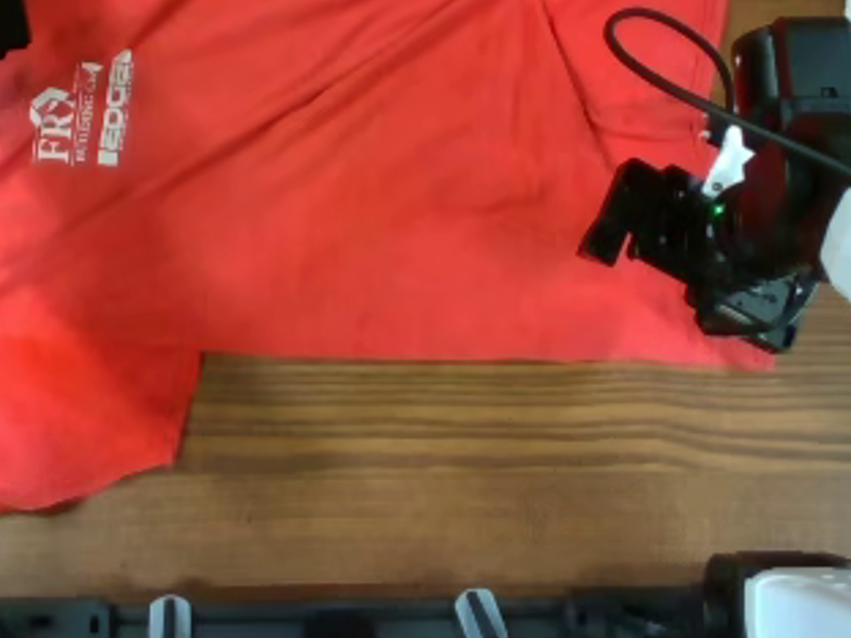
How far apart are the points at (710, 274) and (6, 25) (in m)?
0.500
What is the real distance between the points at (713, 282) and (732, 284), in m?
0.011
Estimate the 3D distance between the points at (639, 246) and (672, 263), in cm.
2.2
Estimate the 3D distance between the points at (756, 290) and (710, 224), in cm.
6.2
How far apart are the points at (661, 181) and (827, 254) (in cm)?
17.8
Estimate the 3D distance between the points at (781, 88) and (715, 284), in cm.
13.0
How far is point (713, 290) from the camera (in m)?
0.734
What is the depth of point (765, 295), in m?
0.741
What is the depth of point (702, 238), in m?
0.719
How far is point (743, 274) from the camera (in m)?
0.703
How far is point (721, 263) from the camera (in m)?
0.709
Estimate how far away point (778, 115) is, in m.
0.662
